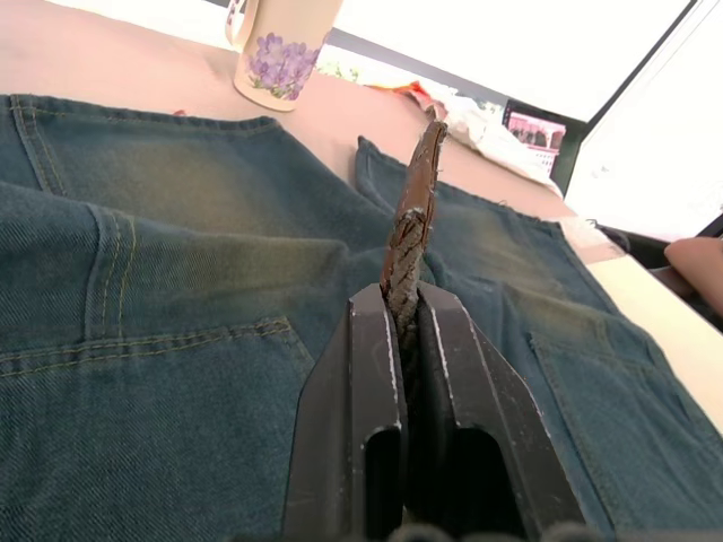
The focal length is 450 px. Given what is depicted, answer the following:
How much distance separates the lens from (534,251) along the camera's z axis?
1.536 feet

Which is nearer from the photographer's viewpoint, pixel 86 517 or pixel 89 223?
pixel 86 517

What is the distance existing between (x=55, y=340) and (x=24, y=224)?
0.153ft

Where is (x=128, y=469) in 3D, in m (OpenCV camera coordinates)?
(-0.081, 0.069, 0.152)

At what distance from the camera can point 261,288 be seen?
245mm

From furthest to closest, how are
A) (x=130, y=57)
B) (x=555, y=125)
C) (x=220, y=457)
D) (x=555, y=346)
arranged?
(x=555, y=125) > (x=130, y=57) > (x=555, y=346) > (x=220, y=457)

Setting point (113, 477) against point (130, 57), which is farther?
point (130, 57)

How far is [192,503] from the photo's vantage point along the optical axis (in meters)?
0.15

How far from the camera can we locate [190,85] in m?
0.40

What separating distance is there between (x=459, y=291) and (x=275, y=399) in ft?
0.50

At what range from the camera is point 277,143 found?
0.37 metres

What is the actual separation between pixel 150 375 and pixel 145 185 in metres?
0.14

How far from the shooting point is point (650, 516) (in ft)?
0.82

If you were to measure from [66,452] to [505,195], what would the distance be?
1.732 feet

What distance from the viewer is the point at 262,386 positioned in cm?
20.2

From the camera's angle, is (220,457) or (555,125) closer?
(220,457)

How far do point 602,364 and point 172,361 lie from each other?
0.32 metres

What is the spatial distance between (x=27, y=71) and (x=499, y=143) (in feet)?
1.85

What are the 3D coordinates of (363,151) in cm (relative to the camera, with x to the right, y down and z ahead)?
(0.1, -11.3, 42.8)

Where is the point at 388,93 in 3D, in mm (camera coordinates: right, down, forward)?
(38, -260, 655)

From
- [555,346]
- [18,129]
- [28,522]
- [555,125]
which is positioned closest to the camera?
[28,522]

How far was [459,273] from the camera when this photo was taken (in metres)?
0.34

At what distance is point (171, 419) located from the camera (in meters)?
0.17
